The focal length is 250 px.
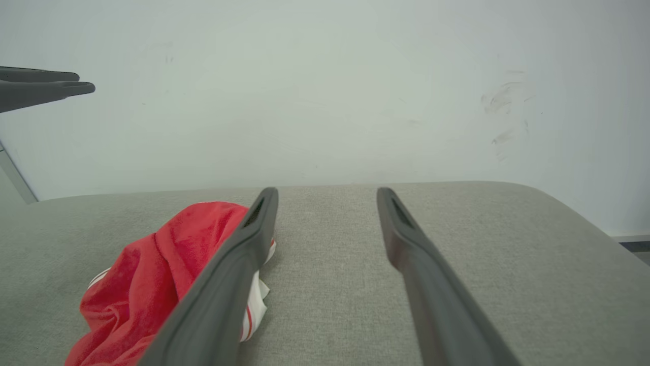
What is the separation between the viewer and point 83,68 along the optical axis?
0.572m

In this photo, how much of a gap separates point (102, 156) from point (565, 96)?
116.5cm

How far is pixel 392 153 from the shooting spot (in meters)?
0.598

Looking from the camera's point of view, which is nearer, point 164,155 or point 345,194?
point 345,194

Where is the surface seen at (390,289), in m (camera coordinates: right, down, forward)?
(0.065, 0.105, 0.236)

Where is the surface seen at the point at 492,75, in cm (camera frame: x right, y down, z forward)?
(35.5, -21.9, 50.8)

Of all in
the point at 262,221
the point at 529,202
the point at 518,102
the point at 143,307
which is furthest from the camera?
the point at 518,102

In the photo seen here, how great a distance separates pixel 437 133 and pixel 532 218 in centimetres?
29.2

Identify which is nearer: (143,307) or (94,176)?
(143,307)

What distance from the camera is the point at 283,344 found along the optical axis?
0.197 meters

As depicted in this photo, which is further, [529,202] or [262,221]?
[529,202]

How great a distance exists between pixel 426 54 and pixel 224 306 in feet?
1.903

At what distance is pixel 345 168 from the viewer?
62.4 centimetres

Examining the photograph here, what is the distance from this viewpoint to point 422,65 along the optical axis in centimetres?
51.3

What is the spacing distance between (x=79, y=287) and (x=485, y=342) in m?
0.385

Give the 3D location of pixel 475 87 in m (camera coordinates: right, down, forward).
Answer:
(0.325, -0.198, 0.521)

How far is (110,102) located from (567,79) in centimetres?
106.4

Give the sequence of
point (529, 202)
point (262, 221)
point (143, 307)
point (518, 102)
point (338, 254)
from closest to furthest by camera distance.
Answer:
point (262, 221), point (143, 307), point (338, 254), point (529, 202), point (518, 102)

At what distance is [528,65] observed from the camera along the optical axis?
0.493 metres

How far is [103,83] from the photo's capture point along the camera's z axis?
0.586 meters

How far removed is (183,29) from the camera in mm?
523

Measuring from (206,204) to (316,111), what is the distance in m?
0.355

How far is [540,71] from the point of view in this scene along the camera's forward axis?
49.5 centimetres
